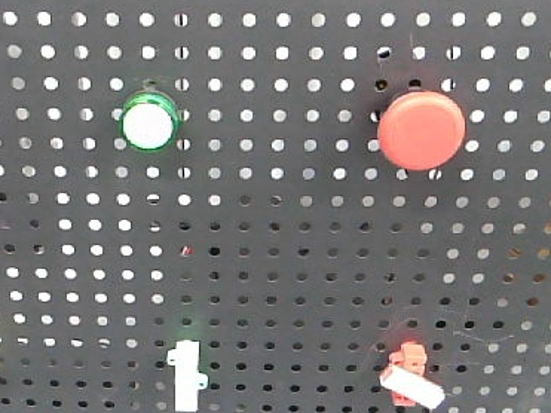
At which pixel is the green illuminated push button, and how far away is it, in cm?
(149, 121), 34.6 cm
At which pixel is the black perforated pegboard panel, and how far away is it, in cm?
(115, 181), 37.4 cm
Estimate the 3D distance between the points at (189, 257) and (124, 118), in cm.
9.0
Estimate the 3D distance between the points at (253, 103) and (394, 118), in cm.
6.7
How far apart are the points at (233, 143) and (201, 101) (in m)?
0.027
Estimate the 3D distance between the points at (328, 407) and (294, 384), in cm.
2.9
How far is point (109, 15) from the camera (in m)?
0.336
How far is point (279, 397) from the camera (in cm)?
43.5
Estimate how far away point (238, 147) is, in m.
0.365
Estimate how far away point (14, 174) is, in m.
0.373
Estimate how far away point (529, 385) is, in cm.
42.9
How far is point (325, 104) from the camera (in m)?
0.351
